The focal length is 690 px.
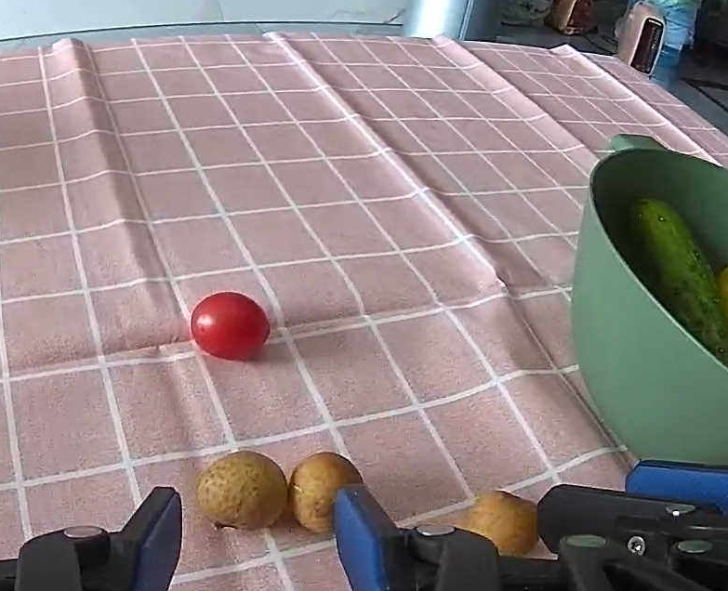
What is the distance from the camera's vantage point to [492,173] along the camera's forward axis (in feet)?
1.441

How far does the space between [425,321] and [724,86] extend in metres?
2.701

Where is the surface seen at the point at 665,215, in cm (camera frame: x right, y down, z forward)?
(14.6, -4.0, 31.2)

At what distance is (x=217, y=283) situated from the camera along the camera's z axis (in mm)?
298

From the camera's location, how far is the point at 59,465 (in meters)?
0.214

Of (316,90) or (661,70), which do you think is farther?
(661,70)

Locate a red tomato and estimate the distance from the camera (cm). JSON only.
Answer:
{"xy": [229, 326], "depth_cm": 25.8}

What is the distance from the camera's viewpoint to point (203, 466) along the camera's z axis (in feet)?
0.747

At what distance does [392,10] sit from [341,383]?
180.1 centimetres

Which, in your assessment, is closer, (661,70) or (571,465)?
(571,465)

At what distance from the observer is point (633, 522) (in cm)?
14.4

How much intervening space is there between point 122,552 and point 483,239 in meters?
0.301

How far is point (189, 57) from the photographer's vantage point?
1.592 feet

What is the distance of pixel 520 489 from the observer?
0.253 metres

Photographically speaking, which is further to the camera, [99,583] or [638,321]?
[638,321]

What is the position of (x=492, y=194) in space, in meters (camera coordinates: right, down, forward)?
(0.079, -0.061, 0.417)

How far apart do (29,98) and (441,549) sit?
1.359 feet

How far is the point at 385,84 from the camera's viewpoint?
515mm
